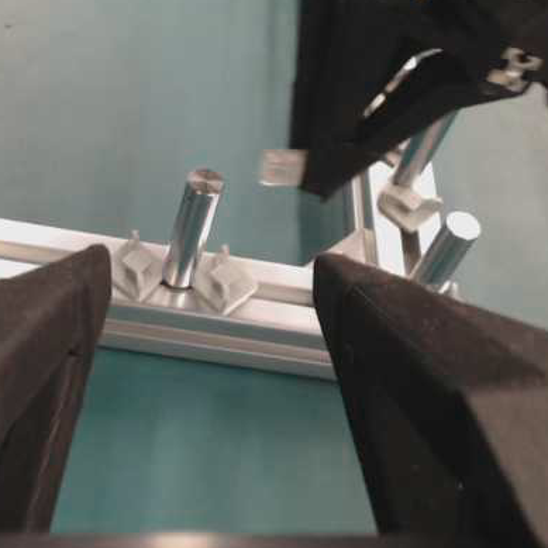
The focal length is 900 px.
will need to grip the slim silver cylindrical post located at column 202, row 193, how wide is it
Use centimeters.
Around 1.2 cm.
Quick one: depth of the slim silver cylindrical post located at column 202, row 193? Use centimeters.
Around 28.4 cm.
